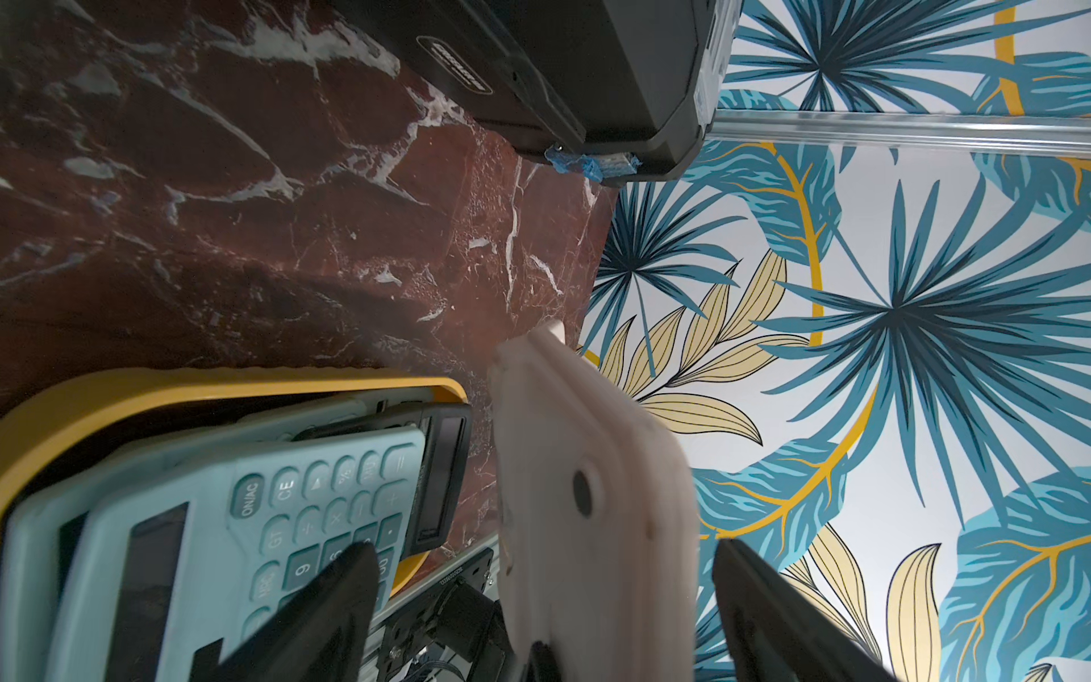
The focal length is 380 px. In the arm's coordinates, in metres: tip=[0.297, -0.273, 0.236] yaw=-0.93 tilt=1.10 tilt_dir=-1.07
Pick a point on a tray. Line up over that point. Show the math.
Tray: at (178, 383)
Spot straight below the gripper: (131, 331)
Error right in the image ≈ -0.008 m, after correcting for the viewing angle (in raw pixels, the point is right of the landing spot)
Error up in the image ≈ 0.000 m
Image right, in the arm's axes = (cos(yaw), sin(yaw)) = (cos(-0.93), sin(-0.93)) = (0.598, -0.802)
Image up, in the arm's axes = (-sin(yaw), cos(yaw)) = (0.802, 0.598)
Move = error right * image right + error up * image up = -0.008 * (0.598, -0.802) + 0.000 * (0.802, 0.598) = (-0.005, 0.006) m
Goal = tip + move = (0.297, -0.273) + (-0.005, 0.006) = (0.292, -0.267) m
Distance to move = sqrt((-0.005)^2 + 0.006^2) = 0.008 m
Lined up to begin with (within 0.02 m)? 0.008 < 0.02, so yes
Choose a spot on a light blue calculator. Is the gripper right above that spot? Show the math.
Light blue calculator: at (267, 531)
Spot straight below the gripper: (131, 331)
Error right in the image ≈ -0.016 m, after correcting for the viewing angle (in raw pixels, the point is right of the landing spot)
Error up in the image ≈ -0.064 m
Image right, in the arm's axes = (cos(yaw), sin(yaw)) = (cos(-0.93), sin(-0.93)) = (0.598, -0.802)
Image up, in the arm's axes = (-sin(yaw), cos(yaw)) = (0.802, 0.598)
Move = error right * image right + error up * image up = -0.016 * (0.598, -0.802) + (-0.064) * (0.802, 0.598) = (-0.061, -0.025) m
Goal = tip + move = (0.297, -0.273) + (-0.061, -0.025) = (0.236, -0.298) m
Distance to move = sqrt((-0.061)^2 + (-0.025)^2) = 0.066 m
Lined up (within 0.02 m)? 0.066 >= 0.02, so no
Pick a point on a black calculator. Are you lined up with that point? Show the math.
Black calculator: at (444, 472)
Spot straight below the gripper: (131, 331)
Error right in the image ≈ 0.097 m
Error up in the image ≈ -0.162 m
Image right, in the arm's axes = (cos(yaw), sin(yaw)) = (cos(-0.93), sin(-0.93)) = (0.598, -0.802)
Image up, in the arm's axes = (-sin(yaw), cos(yaw)) = (0.802, 0.598)
Move = error right * image right + error up * image up = 0.097 * (0.598, -0.802) + (-0.162) * (0.802, 0.598) = (-0.072, -0.175) m
Goal = tip + move = (0.297, -0.273) + (-0.072, -0.175) = (0.225, -0.448) m
Distance to move = sqrt((-0.072)^2 + (-0.175)^2) = 0.189 m
Lined up (within 0.02 m)? 0.189 >= 0.02, so no
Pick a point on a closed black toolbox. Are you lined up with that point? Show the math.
Closed black toolbox: at (560, 59)
Spot straight below the gripper: (131, 331)
Error right in the image ≈ 0.175 m
Error up in the image ≈ 0.098 m
Image right, in the arm's axes = (cos(yaw), sin(yaw)) = (cos(-0.93), sin(-0.93)) = (0.598, -0.802)
Image up, in the arm's axes = (-sin(yaw), cos(yaw)) = (0.802, 0.598)
Move = error right * image right + error up * image up = 0.175 * (0.598, -0.802) + 0.098 * (0.802, 0.598) = (0.183, -0.082) m
Goal = tip + move = (0.297, -0.273) + (0.183, -0.082) = (0.480, -0.355) m
Distance to move = sqrt(0.183^2 + (-0.082)^2) = 0.201 m
Lined up (within 0.02 m)? 0.201 >= 0.02, so no
